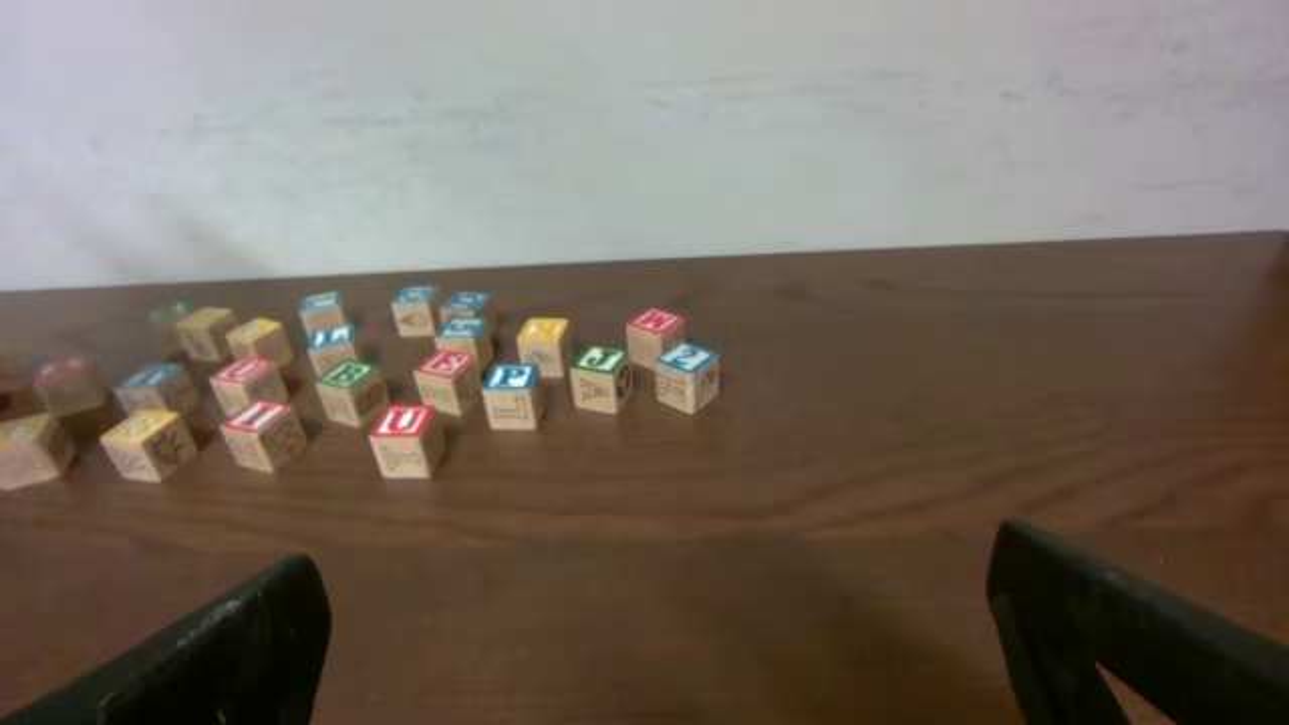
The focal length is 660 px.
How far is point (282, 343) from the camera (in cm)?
48.9
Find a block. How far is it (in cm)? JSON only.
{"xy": [150, 444], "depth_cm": 37.5}
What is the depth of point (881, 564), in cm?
30.1
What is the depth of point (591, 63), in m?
0.536
